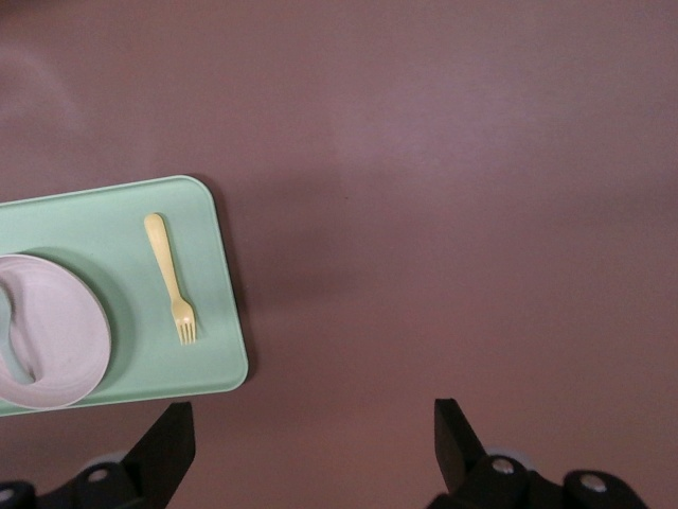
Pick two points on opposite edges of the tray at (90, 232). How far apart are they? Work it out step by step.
Physical size ≈ 26.9 cm
Edge pixels: (105, 188), (138, 399)
Size in the image = √((138 - 105)² + (399 - 188)²) = 214 px
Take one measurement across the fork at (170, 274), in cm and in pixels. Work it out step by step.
Physical size ≈ 16.2 cm
Edge pixels: (152, 213), (191, 343)
Size in the image = √((191 - 152)² + (343 - 213)²) = 136 px
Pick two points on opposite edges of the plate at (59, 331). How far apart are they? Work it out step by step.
Physical size ≈ 12.3 cm
Edge pixels: (11, 331), (109, 331)
Size in the image = 109 - 11 = 98 px
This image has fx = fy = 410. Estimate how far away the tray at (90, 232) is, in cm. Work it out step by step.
Distance = focal length · physical size / size in the image = 410 · 26.9 / 214 = 51.5 cm
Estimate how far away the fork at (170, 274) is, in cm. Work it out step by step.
Distance = focal length · physical size / size in the image = 410 · 16.2 / 136 = 48.8 cm
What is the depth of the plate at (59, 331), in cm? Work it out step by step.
Distance = focal length · physical size / size in the image = 410 · 12.3 / 98 = 51.5 cm
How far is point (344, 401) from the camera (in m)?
0.515
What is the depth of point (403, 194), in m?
0.453
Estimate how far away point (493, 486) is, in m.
0.096
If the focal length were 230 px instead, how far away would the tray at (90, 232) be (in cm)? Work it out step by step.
Distance = focal length · physical size / size in the image = 230 · 26.9 / 214 = 28.9 cm
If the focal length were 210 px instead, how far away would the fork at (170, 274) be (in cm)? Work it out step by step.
Distance = focal length · physical size / size in the image = 210 · 16.2 / 136 = 25.0 cm
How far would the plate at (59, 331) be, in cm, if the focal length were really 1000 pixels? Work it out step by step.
Distance = focal length · physical size / size in the image = 1000 · 12.3 / 98 = 125.5 cm
